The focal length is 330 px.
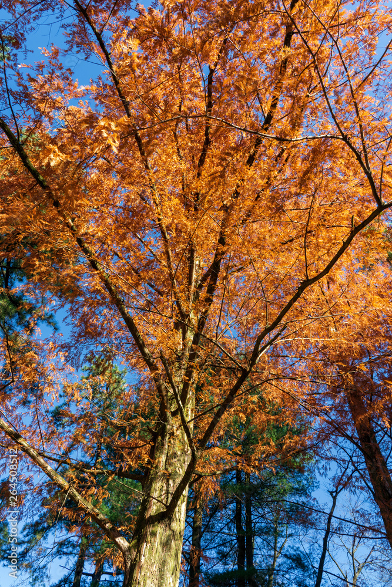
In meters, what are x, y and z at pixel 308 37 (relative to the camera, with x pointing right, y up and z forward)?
(1.09, 2.49, 3.25)

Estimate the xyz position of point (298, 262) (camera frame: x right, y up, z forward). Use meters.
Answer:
(0.97, 0.30, 3.16)

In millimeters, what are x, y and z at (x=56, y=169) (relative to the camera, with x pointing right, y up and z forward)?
(-1092, 970, 2613)

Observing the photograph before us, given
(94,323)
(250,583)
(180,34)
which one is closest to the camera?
(180,34)

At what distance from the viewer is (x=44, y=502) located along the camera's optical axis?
20.4ft

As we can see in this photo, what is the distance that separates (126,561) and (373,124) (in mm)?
4425

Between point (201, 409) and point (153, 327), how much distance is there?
7.19 ft

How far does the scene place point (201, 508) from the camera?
25.5 ft

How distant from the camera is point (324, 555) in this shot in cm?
485

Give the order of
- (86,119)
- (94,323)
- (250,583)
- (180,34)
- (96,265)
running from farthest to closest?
1. (250,583)
2. (94,323)
3. (180,34)
4. (96,265)
5. (86,119)

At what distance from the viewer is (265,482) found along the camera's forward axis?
27.2 ft

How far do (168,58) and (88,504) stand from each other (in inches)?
174

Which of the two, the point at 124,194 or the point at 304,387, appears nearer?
the point at 124,194

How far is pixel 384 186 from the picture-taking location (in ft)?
11.0

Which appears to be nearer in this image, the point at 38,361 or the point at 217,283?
the point at 217,283

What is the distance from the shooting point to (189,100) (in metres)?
4.75

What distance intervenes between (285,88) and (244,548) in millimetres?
10474

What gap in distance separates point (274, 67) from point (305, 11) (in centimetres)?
59

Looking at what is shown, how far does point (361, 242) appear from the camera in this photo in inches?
153

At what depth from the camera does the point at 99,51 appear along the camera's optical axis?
3264 mm

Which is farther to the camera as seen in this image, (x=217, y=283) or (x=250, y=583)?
(x=250, y=583)

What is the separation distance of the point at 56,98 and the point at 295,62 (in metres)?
2.44

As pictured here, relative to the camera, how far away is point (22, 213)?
99.0 inches
